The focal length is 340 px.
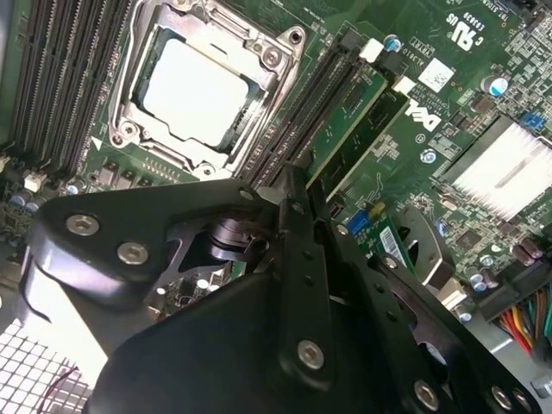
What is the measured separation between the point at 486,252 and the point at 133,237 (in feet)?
0.716

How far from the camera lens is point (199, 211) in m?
0.098

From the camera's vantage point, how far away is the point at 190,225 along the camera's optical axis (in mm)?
97

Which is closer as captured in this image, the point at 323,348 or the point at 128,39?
the point at 323,348

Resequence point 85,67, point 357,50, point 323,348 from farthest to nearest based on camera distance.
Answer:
point 85,67, point 357,50, point 323,348

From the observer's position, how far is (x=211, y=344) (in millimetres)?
66

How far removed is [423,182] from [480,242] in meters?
0.061

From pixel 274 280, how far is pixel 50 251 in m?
0.050

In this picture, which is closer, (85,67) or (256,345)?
(256,345)

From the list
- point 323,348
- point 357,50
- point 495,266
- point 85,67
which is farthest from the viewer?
point 495,266

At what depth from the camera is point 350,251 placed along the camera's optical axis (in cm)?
11.8

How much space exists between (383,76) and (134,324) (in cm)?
13.9

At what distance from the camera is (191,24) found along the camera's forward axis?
5.96 inches

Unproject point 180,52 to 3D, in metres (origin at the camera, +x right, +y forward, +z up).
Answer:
(-0.043, 0.157, 0.070)

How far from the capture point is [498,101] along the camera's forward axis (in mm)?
168

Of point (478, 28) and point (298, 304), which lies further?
point (478, 28)

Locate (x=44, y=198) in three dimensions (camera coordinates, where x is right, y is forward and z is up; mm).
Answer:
(-144, 211, 4)

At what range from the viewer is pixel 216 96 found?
166mm

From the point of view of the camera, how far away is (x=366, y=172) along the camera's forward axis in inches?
7.54

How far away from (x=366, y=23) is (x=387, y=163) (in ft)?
0.235

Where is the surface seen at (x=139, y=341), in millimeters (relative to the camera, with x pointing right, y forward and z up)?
(-24, 61, -24)

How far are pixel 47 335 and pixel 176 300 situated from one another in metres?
0.172

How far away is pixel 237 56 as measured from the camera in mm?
158
